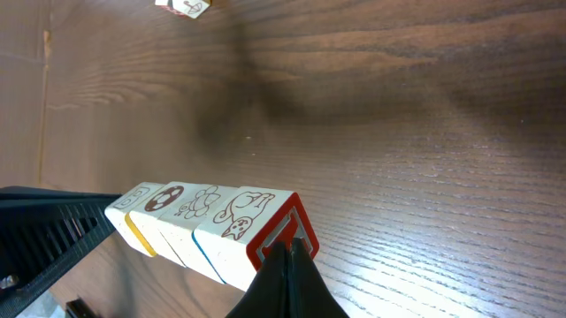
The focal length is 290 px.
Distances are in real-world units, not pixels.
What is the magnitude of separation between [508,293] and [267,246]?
0.472 ft

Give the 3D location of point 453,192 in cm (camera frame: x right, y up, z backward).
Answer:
(10.2, -2.0, -16.9)

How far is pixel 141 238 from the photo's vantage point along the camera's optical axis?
152 mm

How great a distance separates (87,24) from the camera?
0.579m

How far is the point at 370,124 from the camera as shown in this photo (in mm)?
202

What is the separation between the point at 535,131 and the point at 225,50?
265 millimetres

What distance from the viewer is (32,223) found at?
0.513 ft

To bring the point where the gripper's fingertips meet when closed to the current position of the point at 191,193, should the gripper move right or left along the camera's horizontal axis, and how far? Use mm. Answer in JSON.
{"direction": "left", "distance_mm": 44}

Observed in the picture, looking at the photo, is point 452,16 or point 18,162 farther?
point 18,162

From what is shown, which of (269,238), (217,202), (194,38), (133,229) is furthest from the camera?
(194,38)

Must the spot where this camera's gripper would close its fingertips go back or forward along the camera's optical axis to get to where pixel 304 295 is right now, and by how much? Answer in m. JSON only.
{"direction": "back", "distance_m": 0.035}

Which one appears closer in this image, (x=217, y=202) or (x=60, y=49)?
(x=217, y=202)

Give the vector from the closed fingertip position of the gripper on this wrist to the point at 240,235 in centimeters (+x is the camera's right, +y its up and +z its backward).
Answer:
(-1.3, 0.9, -0.1)

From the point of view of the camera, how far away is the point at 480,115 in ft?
0.531

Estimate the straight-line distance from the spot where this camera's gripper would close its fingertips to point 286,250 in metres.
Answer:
0.014

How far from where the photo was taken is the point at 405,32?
0.619ft

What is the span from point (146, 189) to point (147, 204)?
22 mm

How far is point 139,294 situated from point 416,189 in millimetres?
409

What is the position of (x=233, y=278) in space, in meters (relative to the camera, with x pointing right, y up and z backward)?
(-0.017, -0.045, -0.106)

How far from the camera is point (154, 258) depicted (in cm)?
38.5

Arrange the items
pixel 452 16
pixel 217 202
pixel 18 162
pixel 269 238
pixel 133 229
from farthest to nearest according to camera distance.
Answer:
1. pixel 18 162
2. pixel 452 16
3. pixel 133 229
4. pixel 217 202
5. pixel 269 238

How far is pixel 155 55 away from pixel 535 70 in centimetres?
40.9

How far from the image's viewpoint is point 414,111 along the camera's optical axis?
0.184 m

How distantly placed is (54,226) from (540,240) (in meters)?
0.261

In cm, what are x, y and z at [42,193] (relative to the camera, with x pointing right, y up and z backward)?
(-14.5, -2.1, -17.2)

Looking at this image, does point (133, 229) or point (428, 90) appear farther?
point (428, 90)

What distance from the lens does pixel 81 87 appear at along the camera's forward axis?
23.22 inches
